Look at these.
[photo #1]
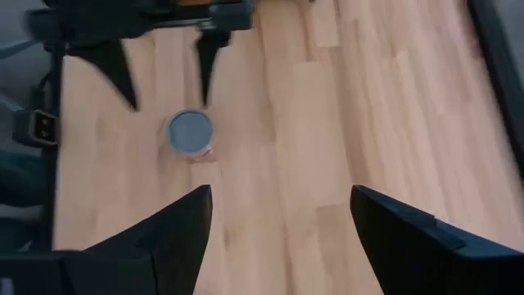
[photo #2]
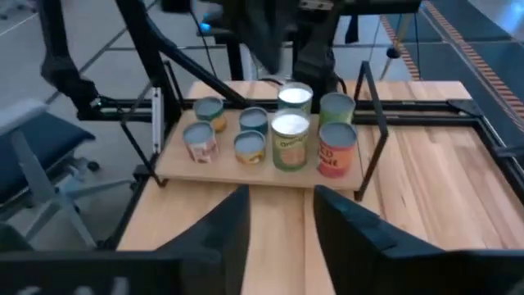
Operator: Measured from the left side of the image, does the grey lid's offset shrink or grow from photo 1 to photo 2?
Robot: grow
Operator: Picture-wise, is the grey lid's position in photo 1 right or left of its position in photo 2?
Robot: left
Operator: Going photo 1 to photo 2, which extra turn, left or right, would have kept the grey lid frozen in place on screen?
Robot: right
